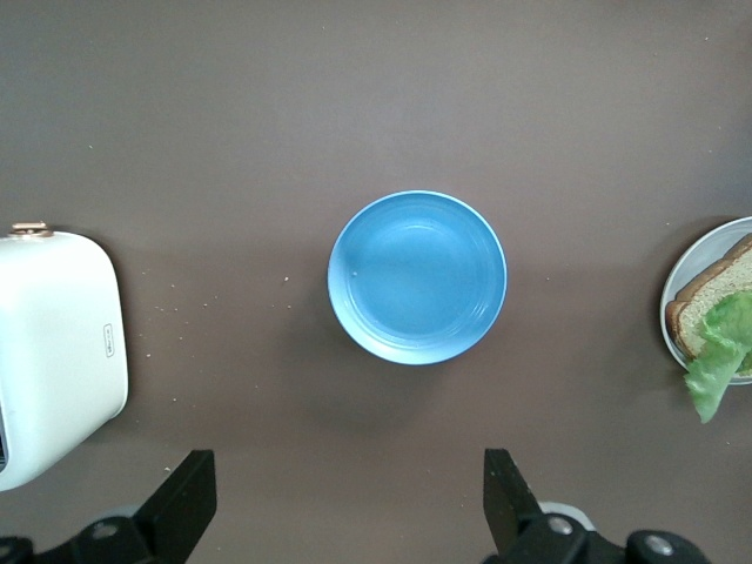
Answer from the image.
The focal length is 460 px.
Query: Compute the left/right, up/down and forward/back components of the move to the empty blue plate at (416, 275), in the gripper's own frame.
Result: Right 5.2 centimeters; up 4.4 centimeters; forward 36.6 centimeters.
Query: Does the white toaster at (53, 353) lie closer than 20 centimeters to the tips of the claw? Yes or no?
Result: No.
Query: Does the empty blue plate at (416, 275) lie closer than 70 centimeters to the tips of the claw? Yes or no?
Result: Yes.
